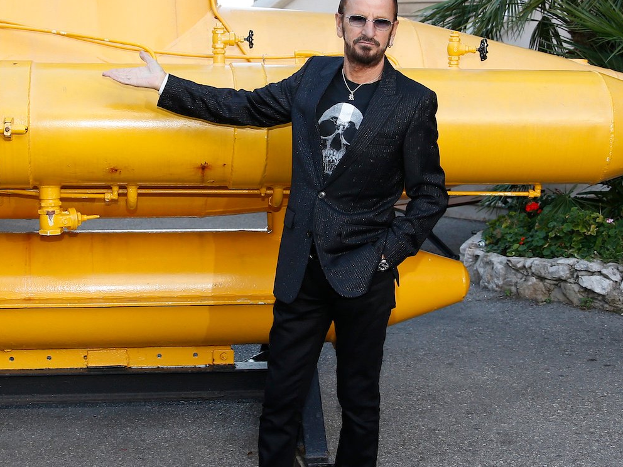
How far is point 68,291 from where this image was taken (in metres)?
4.65

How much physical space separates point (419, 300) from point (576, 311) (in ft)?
8.15

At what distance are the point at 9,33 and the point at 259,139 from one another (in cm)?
137

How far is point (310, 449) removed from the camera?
4.46 m

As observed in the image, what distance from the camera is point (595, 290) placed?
7.08 meters

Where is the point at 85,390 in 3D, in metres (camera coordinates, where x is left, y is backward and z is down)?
(0.95, -4.91, 0.66)

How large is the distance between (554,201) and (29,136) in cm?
448

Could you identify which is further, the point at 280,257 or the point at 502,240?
the point at 502,240

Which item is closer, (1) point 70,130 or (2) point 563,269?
(1) point 70,130

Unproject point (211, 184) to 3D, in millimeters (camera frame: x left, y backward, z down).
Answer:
(382, -4441, -187)

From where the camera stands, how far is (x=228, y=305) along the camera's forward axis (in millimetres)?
4705

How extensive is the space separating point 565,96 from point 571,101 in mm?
31

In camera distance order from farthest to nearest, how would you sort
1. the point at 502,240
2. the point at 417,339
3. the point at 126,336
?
the point at 502,240
the point at 417,339
the point at 126,336

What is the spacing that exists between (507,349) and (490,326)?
500mm

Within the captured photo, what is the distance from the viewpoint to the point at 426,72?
178 inches

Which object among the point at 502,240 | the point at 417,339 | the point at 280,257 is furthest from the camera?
the point at 502,240

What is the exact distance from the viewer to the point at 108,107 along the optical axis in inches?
166

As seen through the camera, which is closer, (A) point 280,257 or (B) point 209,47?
(A) point 280,257

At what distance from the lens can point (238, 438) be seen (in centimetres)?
497

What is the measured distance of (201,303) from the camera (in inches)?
185

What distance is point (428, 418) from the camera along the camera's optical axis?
205 inches

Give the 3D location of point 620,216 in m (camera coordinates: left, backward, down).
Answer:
(-1.97, -7.42, -0.11)

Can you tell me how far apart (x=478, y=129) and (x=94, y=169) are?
57.1 inches
